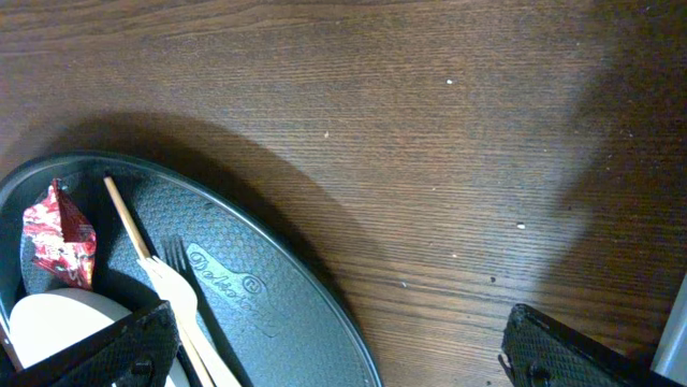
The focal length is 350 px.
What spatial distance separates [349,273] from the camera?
0.700ft

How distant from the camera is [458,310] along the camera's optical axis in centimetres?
20.0

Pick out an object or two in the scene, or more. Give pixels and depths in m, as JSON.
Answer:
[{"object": "wrapper", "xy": [59, 231], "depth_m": 0.253}]

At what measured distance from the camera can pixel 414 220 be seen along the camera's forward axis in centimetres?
18.8

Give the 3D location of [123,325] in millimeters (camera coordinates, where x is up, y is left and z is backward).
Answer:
(-29, 47, -75)

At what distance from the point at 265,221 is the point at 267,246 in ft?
0.052

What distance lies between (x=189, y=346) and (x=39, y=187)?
163mm

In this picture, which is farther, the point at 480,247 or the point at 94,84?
the point at 94,84

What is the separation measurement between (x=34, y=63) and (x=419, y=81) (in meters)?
0.251

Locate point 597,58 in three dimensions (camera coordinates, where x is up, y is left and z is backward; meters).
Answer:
(0.054, -0.104, -0.140)

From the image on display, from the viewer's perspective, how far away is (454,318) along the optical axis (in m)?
0.202

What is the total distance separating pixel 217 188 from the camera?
22.0 cm

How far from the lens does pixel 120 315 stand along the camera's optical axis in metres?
0.269

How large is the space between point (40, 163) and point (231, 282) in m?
0.151

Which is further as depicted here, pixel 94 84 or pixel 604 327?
pixel 94 84

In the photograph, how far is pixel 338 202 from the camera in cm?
19.8

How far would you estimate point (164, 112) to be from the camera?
212 mm
